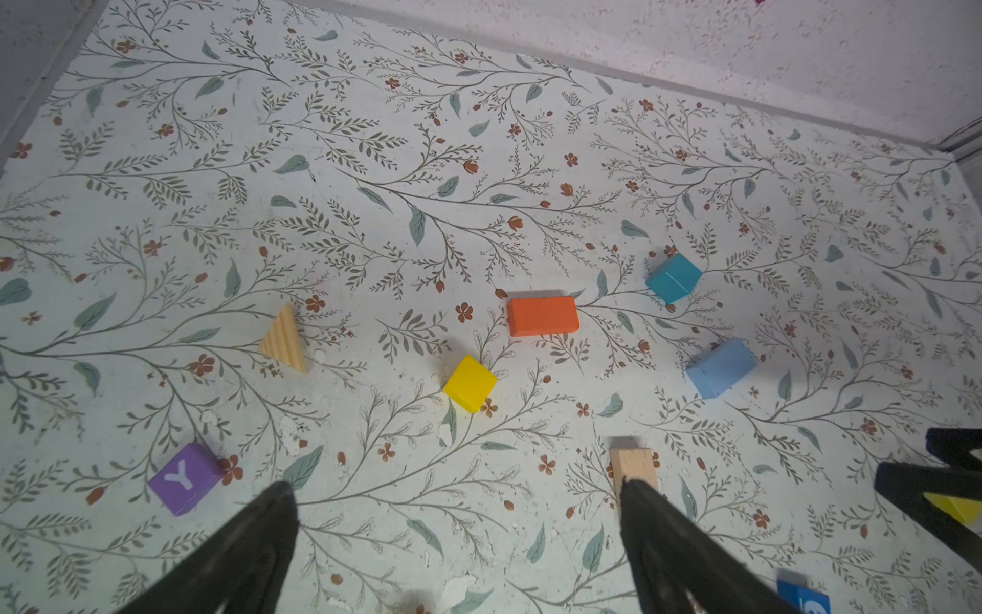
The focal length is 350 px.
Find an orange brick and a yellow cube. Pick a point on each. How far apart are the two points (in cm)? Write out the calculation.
Orange brick: pixel (537, 316), depth ≈ 30.5 cm
Yellow cube: pixel (472, 382), depth ≈ 26.3 cm
Gap across the image ≈ 7.4 cm
Depth gap = 30.5 - 26.3 = 4.2 cm
Straight-line distance = √(gap across the image² + depth gap²) = √(7.4² + 4.2²) = 8.5 cm
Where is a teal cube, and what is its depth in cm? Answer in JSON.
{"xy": [673, 280], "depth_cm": 32.5}
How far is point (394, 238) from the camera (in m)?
0.324
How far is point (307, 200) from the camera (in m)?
0.322
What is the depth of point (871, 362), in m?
0.365
